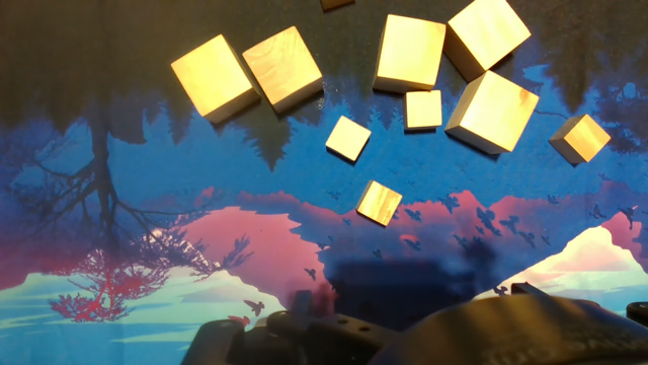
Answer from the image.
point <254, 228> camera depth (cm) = 42.6
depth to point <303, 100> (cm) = 42.3
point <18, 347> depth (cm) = 42.9
